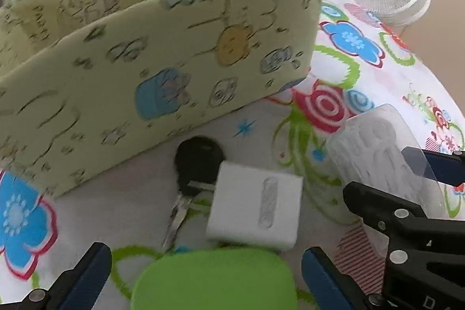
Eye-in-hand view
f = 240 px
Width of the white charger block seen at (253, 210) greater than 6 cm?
no
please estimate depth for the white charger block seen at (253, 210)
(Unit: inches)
around 4.6 in
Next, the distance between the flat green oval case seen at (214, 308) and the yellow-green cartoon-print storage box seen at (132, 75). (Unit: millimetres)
around 120 mm
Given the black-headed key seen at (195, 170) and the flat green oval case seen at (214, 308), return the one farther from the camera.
the black-headed key
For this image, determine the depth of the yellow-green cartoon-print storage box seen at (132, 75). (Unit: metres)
around 0.094 m
